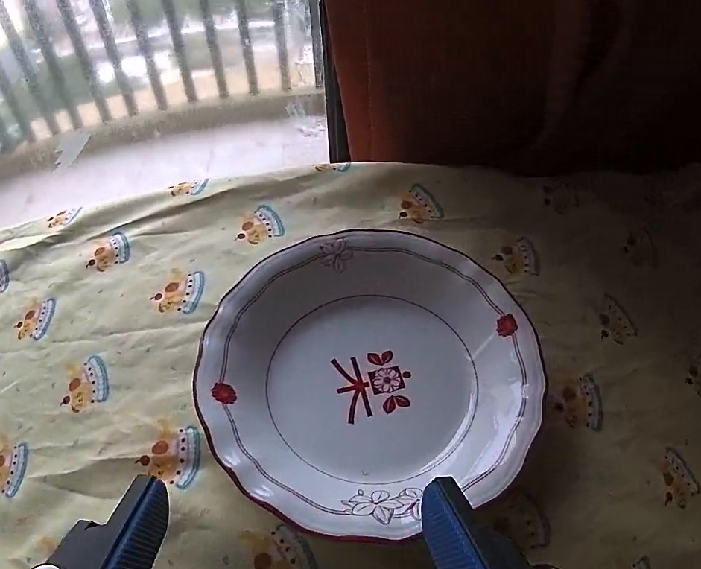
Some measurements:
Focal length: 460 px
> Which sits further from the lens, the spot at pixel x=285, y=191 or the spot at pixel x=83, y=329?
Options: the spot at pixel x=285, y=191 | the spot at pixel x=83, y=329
the spot at pixel x=285, y=191
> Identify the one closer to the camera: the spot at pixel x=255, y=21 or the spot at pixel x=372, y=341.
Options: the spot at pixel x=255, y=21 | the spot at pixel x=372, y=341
the spot at pixel x=372, y=341
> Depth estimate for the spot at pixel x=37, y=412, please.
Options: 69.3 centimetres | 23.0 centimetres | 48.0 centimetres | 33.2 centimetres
23.0 centimetres
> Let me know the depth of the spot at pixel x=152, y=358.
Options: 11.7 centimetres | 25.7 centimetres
25.7 centimetres
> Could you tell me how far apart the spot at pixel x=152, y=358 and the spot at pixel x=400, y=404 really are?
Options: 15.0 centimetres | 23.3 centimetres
15.0 centimetres
